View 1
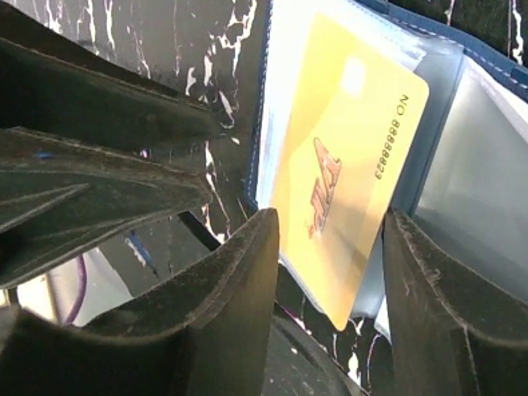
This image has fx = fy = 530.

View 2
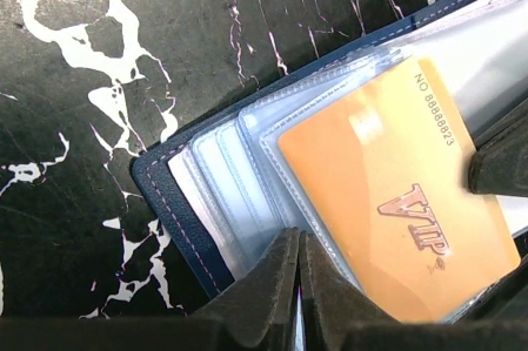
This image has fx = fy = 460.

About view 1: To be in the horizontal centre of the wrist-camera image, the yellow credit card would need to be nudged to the left.
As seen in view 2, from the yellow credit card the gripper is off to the left.
